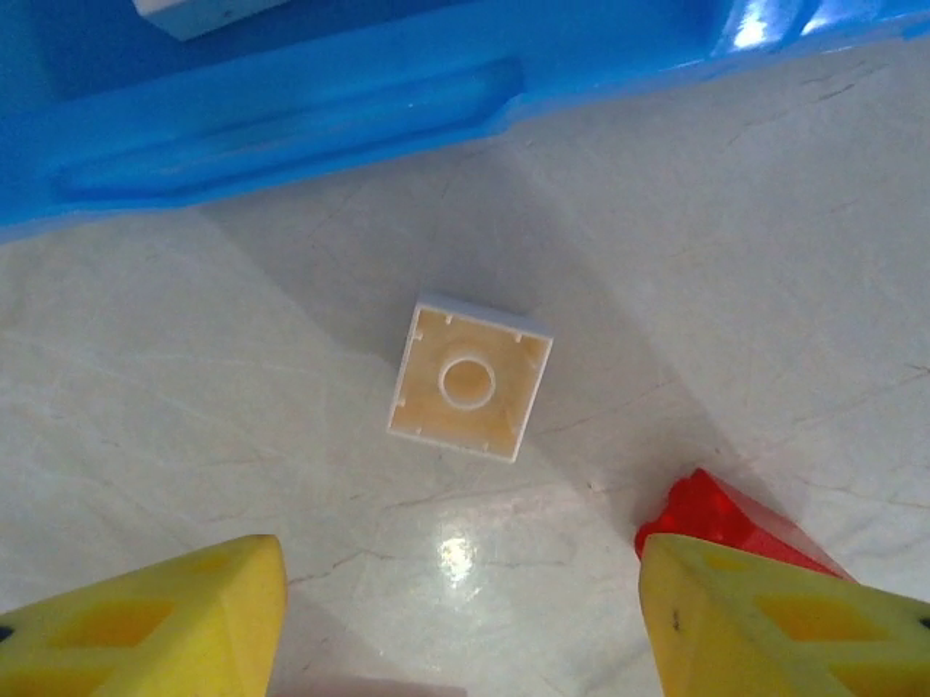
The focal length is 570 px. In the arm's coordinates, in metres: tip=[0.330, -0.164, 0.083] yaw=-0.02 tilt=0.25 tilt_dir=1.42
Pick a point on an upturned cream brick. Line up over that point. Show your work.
Upturned cream brick: at (470, 379)
Where the gripper would land: (453, 463)
Error right in the image ≈ 0.005 m
Error up in the image ≈ 0.020 m
Image right, in the arm's axes = (cos(yaw), sin(yaw)) = (cos(-0.02), sin(-0.02)) = (1.000, -0.020)
Image up, in the arm's axes = (-sin(yaw), cos(yaw)) = (0.020, 1.000)
Move = error right × image right + error up × image up = 0.005 × (1.000, -0.020) + 0.020 × (0.020, 1.000) = (0.005, 0.020) m
Goal = tip + move = (0.330, -0.164) + (0.005, 0.020) = (0.335, -0.144) m
Distance to move = √(0.005² + 0.020²) = 0.021 m
Lined up before moving (within 0.02 m)? 0.021 ≥ 0.02, so no
